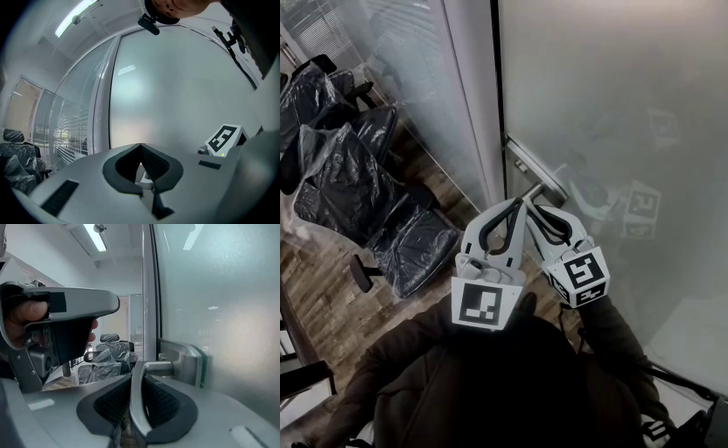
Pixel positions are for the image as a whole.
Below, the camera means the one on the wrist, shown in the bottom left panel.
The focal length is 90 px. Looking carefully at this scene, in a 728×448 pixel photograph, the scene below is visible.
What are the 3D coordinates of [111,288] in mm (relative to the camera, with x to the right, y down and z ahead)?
(-1053, -1722, 2968)

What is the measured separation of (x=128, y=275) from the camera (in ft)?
9.49

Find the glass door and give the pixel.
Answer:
(239, 299)

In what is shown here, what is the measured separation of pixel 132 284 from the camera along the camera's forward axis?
295.4cm

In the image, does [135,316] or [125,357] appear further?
[135,316]

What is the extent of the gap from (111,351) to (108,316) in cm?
201.8

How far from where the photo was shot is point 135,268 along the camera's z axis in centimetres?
283.4

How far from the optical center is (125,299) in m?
3.07

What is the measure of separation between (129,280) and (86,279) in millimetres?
1536

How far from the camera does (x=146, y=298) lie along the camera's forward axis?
26.1 cm

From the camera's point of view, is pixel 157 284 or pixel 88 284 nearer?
pixel 157 284

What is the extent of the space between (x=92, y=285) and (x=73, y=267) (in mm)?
1143

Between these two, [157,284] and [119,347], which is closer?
[157,284]

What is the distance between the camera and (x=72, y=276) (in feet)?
6.32

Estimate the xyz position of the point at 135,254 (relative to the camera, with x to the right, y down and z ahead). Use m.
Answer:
(-0.181, -2.806, 2.474)

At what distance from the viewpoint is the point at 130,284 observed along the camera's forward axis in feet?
9.69

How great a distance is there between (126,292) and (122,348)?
88.90 inches

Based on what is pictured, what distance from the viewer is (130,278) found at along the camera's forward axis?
2.91 meters

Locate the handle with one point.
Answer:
[135, 396]
